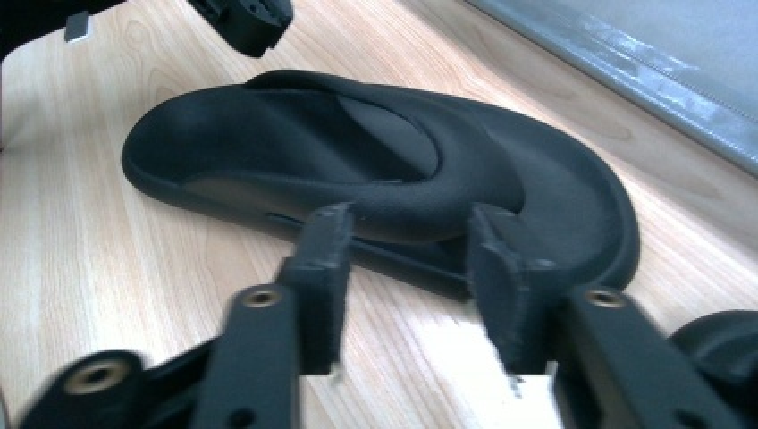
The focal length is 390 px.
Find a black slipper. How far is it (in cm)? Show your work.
Pixel: (260, 151)
Edge pixels: (161, 105), (638, 252)
Apparent span = √((638 - 161)² + (252 - 105)²) = 499 px
Physical span ≈ 25.8 cm
Distance from the camera = focal length × physical span / apparent span = 390 × 25.8 / 499 = 20.2 cm
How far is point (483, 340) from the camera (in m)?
0.169
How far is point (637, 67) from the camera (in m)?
0.237
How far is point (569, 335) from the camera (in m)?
0.068
